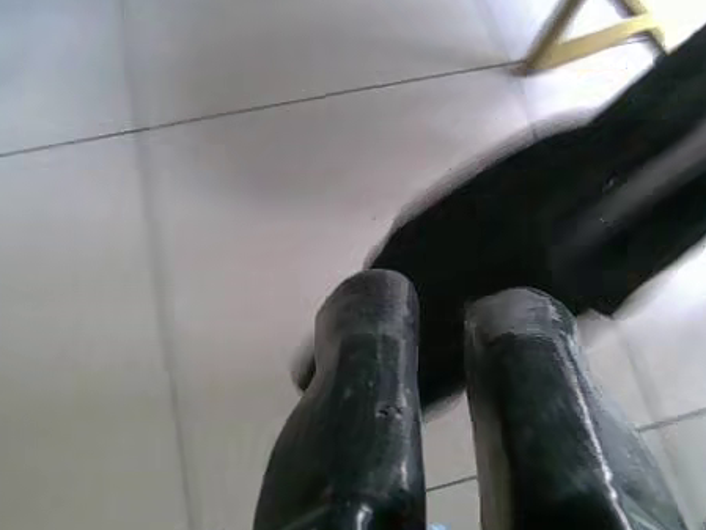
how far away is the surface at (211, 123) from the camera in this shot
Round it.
~90 cm
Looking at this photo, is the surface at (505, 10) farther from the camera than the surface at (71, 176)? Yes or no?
yes
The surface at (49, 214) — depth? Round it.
~85 cm
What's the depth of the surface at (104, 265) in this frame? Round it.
~84 cm
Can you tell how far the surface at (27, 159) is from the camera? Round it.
~87 cm
